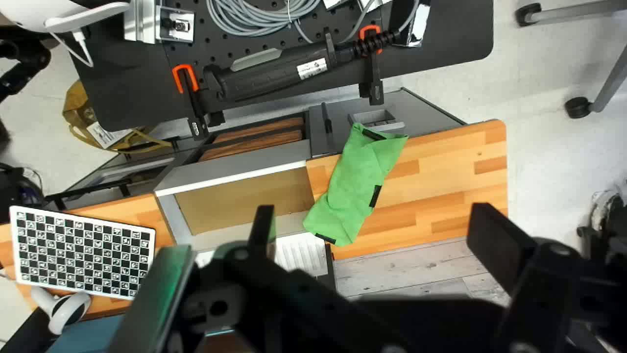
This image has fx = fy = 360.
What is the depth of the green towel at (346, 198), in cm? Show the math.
True size ~ 25.4 cm
Edge pixels: (326, 238), (381, 132)
Size in the image = sqrt((381 - 326)**2 + (238 - 132)**2) = 119 px
Depth = focal length * true size / size in the image = 360 * 25.4 / 119 = 76.8 cm
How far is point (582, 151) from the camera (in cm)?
128.9
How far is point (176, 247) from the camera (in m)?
0.112
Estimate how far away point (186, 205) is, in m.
0.869
